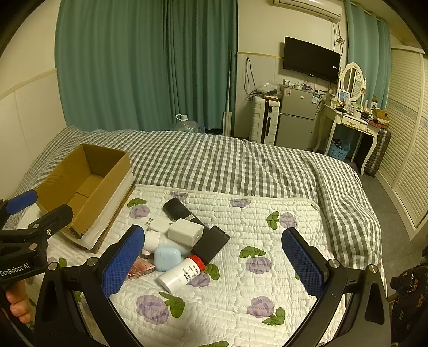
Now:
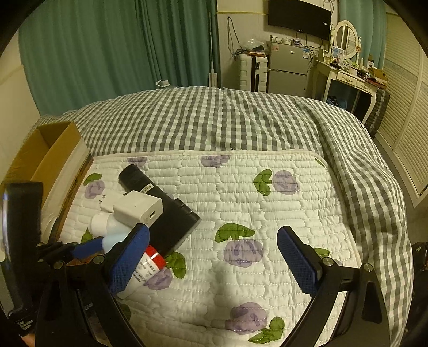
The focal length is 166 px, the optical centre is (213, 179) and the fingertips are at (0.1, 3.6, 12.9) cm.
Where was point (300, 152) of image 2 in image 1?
[300, 200]
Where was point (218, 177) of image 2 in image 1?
[242, 214]
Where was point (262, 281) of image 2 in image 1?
[270, 283]
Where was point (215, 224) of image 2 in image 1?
[239, 246]
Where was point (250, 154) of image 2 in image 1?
[265, 200]
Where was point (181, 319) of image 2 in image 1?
[218, 306]
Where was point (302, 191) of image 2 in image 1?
[299, 227]
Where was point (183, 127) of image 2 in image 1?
[216, 174]
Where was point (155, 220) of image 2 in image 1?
[198, 239]
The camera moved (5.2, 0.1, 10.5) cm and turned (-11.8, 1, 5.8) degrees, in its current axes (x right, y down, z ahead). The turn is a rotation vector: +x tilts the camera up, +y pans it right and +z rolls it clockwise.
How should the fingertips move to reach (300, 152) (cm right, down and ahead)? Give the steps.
Same point in image 1: (300, 200)
Lens distortion: too large to triangulate
Estimated depth: about 26.2 cm
Right of the camera: about 15.4 cm
Down from the camera: about -4.7 cm
Offset = (right, down, depth) - fingertips = (15.4, -4.7, 26.2) - (0.1, 3.6, 12.9) = (15.3, -8.3, 13.3) cm
Would closing now pinch that exact spot? no
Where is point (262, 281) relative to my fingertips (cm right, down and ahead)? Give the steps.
Same point in image 1: (270, 283)
Lens distortion: too large to triangulate
Estimated depth: about 15.7 cm
Right of the camera: about 5.6 cm
Down from the camera: about 11.7 cm
Offset = (right, down, depth) - fingertips = (5.6, 11.7, 15.7) - (0.1, 3.6, 12.9) = (5.5, 8.1, 2.8) cm
Would closing now pinch that exact spot? no
